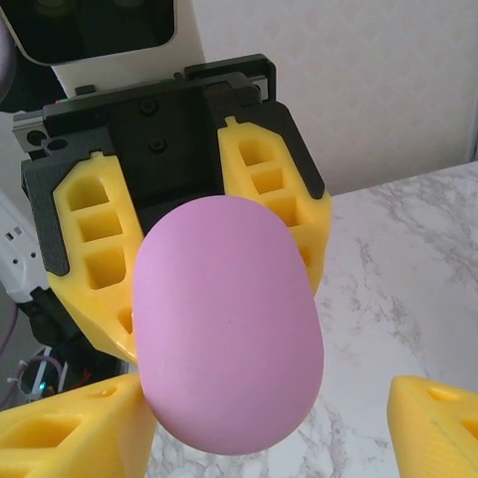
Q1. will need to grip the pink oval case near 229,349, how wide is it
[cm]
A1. 3.9 cm

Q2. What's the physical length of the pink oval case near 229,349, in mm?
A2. 55 mm

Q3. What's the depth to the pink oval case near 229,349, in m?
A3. 0.079 m

